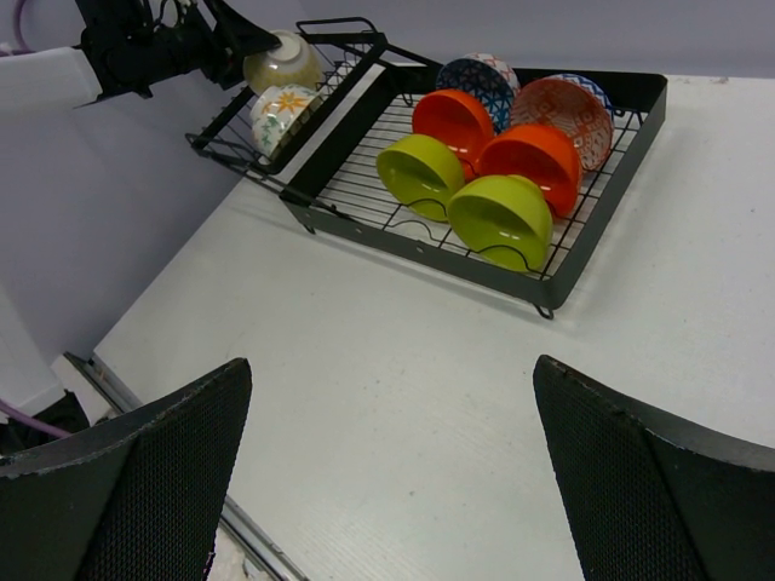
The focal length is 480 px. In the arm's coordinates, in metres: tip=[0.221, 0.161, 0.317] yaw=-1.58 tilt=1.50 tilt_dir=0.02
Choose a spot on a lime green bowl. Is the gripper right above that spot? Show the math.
Lime green bowl: pixel (491, 199)
Where the gripper would land: (546, 523)
Gap right in the image ≈ 0.013 m (measured in the arm's xy plane; from this camera angle, the point appears left of the landing spot)
Gap up in the image ≈ 0.250 m
Image right, in the arm's axes = (cos(yaw), sin(yaw)) = (cos(-1.58), sin(-1.58)) = (-0.009, -1.000)
Image up, in the arm's axes = (-sin(yaw), cos(yaw)) = (1.000, -0.009)
Move = gap right * image right + gap up * image up = 0.013 * (-0.009, -1.000) + 0.250 * (1.000, -0.009) = (0.250, -0.015) m
New position = tip + move = (0.221, 0.161) + (0.250, -0.015) = (0.471, 0.146) m
Distance to move = sqrt(0.250^2 + (-0.015)^2) = 0.250 m
Lined up (within 0.02 m)? 0.250 >= 0.02, so no
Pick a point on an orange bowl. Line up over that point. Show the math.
Orange bowl: pixel (537, 151)
Where the gripper would land: (546, 523)
Gap right in the image ≈ 0.061 m
Gap up in the image ≈ 0.306 m
Image right, in the arm's axes = (cos(yaw), sin(yaw)) = (cos(-1.58), sin(-1.58)) = (-0.009, -1.000)
Image up, in the arm's axes = (-sin(yaw), cos(yaw)) = (1.000, -0.009)
Move = gap right * image right + gap up * image up = 0.061 * (-0.009, -1.000) + 0.306 * (1.000, -0.009) = (0.305, -0.064) m
New position = tip + move = (0.221, 0.161) + (0.305, -0.064) = (0.526, 0.097) m
Distance to move = sqrt(0.305^2 + (-0.064)^2) = 0.312 m
Lined up to begin with (within 0.02 m)? 0.312 >= 0.02, so no
